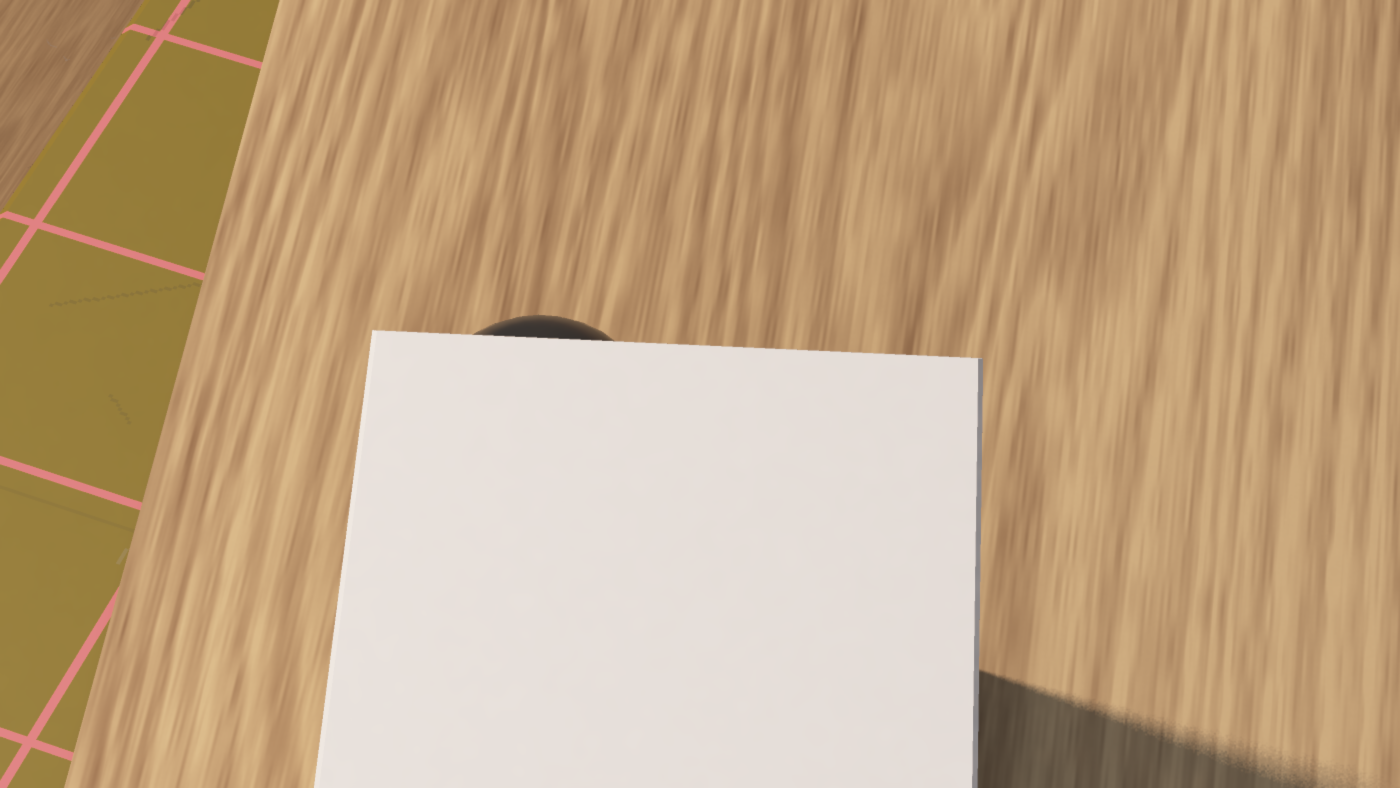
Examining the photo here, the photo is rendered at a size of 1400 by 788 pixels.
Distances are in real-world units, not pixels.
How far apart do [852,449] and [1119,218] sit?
5.92 inches

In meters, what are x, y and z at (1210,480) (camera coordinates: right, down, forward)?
(0.087, 0.015, 0.777)

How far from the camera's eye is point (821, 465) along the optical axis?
678 mm

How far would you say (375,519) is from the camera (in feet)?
2.199

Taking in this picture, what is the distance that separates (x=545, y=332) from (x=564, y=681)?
0.106m

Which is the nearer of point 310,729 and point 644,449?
point 644,449

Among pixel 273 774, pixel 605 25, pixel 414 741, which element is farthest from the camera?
pixel 605 25

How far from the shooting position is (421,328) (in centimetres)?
79.7

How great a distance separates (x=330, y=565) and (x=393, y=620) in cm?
10.6

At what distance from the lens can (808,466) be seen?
2.223 ft

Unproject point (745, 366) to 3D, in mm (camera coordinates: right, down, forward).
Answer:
(7, -4, 690)

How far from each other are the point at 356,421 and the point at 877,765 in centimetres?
17.0

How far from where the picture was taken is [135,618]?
2.477 ft

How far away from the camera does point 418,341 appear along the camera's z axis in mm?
693

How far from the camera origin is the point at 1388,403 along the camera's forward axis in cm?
78.8

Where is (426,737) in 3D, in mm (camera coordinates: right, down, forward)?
(-39, 48, 645)

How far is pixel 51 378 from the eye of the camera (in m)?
0.789

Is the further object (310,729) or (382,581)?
(310,729)

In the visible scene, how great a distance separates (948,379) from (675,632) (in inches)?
2.49

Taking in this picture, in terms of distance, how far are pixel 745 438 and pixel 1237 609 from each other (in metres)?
0.117

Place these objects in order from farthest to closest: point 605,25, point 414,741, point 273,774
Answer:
1. point 605,25
2. point 273,774
3. point 414,741

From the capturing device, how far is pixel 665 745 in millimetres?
645
